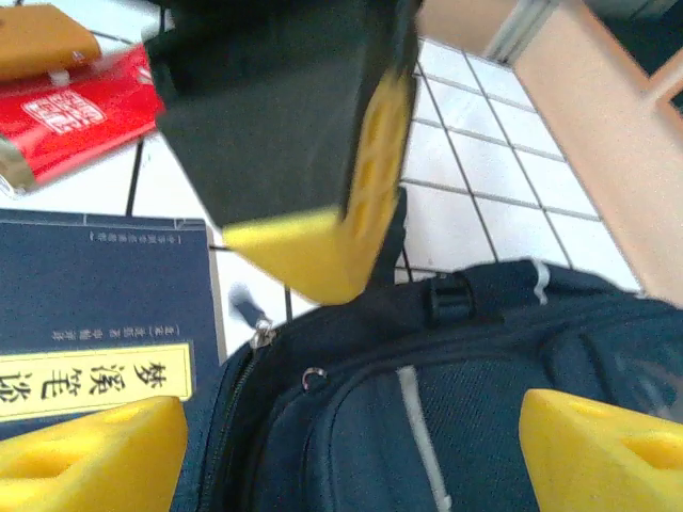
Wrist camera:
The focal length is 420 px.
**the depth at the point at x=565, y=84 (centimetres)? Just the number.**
61

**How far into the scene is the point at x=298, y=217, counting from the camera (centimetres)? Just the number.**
10

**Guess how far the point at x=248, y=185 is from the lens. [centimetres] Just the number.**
10

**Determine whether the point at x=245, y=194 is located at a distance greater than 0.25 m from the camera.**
No

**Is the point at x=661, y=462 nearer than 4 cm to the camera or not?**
No

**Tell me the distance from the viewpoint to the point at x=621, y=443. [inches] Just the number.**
3

